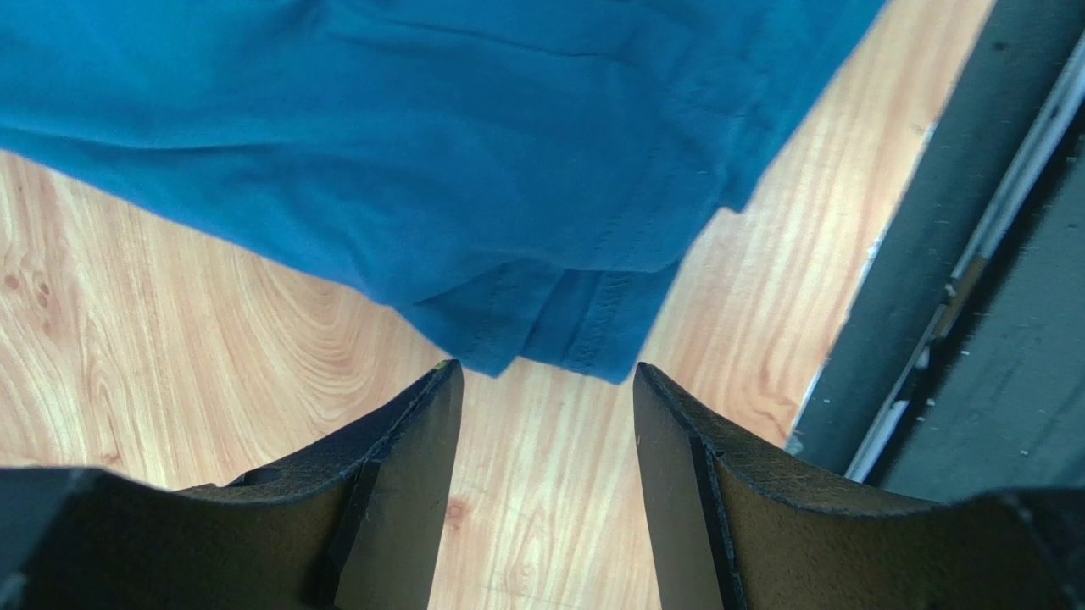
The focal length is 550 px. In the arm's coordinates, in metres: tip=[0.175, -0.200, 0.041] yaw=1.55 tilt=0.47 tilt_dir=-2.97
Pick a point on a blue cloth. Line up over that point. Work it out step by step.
Blue cloth: pixel (480, 155)
Going straight down, the gripper lands at: (557, 330)
Error right in the picture ≈ -0.022 m
Error up in the picture ≈ 0.056 m
Picture right, in the arm's axes = (cos(yaw), sin(yaw)) = (cos(1.55), sin(1.55)) = (0.021, 1.000)
Picture up, in the arm's axes = (-sin(yaw), cos(yaw)) = (-1.000, 0.021)
Move = error right · picture right + error up · picture up = -0.022 · (0.021, 1.000) + 0.056 · (-1.000, 0.021) = (-0.056, -0.021) m
New position = tip + move = (0.175, -0.200) + (-0.056, -0.021) = (0.119, -0.221) m
Distance to move = √((-0.056)² + (-0.021)²) = 0.060 m
Lined up before moving (within 0.02 m)? 0.060 ≥ 0.02, so no
